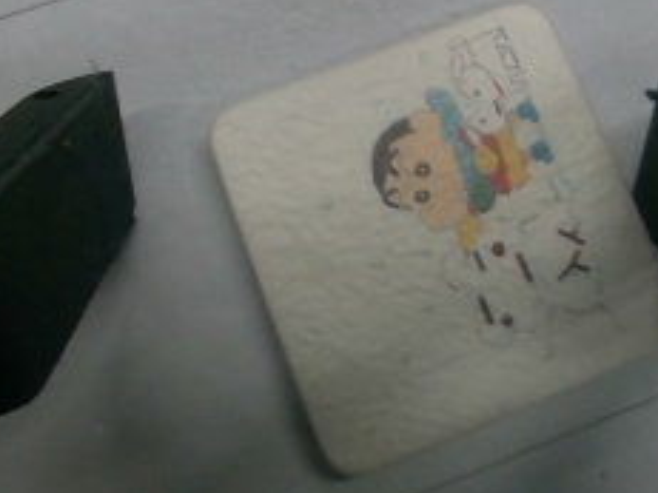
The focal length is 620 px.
<question>How wide is the cartoon card @ (442, 235), so I know how far to open the claw in cm? Use a full sentence.</question>
<answer>To fit around the cartoon card @ (442, 235), the fingers should spread 5.8 centimetres.</answer>
<question>In this picture, how far from the camera is the cartoon card @ (442, 235) in cm? Use a full sentence.</question>
<answer>The range from the camera to the cartoon card @ (442, 235) is 9.4 centimetres.</answer>
